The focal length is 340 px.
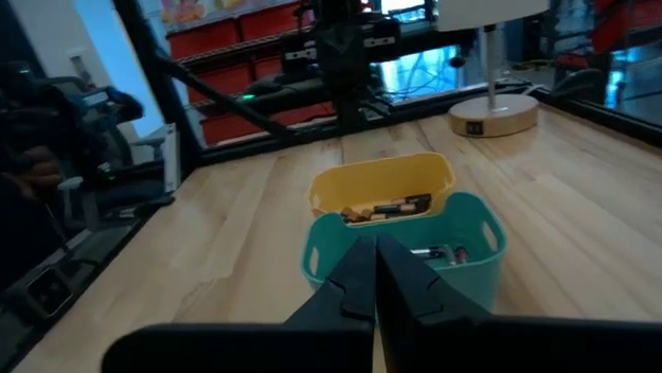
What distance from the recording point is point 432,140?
60.0cm

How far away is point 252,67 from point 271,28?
1.013 feet

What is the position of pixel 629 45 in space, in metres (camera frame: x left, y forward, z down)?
(-2.302, 2.630, -1.089)

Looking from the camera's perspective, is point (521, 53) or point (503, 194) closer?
point (503, 194)

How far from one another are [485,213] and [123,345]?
28.2 centimetres

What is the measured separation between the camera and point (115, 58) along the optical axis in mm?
3668

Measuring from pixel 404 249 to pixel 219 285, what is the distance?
322 millimetres

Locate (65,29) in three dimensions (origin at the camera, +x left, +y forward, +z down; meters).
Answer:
(2.642, 3.440, -1.564)

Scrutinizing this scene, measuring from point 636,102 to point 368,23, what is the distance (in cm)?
309.3

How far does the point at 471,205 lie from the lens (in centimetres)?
29.5

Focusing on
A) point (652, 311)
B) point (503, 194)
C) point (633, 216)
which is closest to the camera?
point (652, 311)

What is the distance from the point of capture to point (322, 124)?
2.500 ft

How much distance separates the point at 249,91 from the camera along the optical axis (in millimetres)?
1064

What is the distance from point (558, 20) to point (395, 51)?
3.92 metres

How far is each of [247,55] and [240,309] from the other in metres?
2.51

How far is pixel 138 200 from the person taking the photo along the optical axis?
67.4 cm

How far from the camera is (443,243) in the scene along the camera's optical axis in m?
0.32

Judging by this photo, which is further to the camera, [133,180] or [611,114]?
[133,180]

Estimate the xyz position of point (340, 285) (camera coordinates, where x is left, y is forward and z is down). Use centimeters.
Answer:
(-0.2, 7.2, 2.1)

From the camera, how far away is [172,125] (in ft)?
2.36

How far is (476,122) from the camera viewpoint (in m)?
0.56

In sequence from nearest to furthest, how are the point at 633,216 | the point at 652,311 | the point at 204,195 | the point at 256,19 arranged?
the point at 652,311 → the point at 633,216 → the point at 204,195 → the point at 256,19

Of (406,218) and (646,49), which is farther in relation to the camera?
(646,49)
